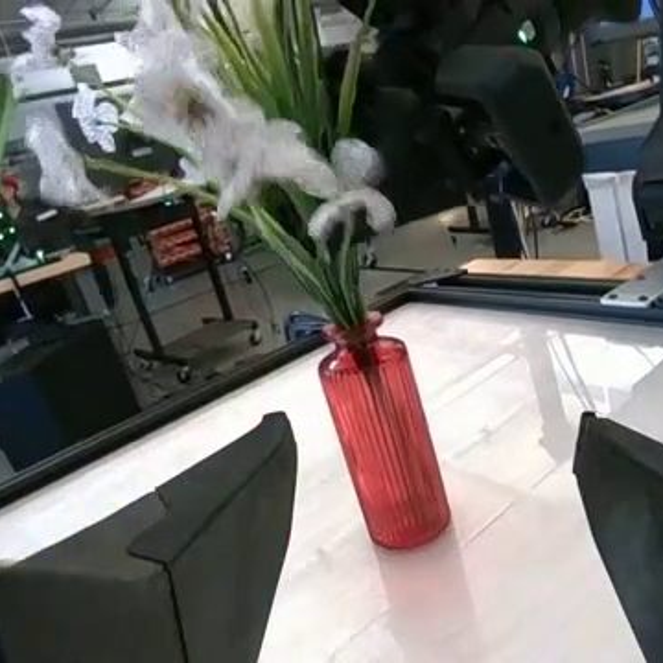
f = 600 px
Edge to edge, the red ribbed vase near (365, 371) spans 50 millimeters.
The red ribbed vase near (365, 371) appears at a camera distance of 317 millimeters.
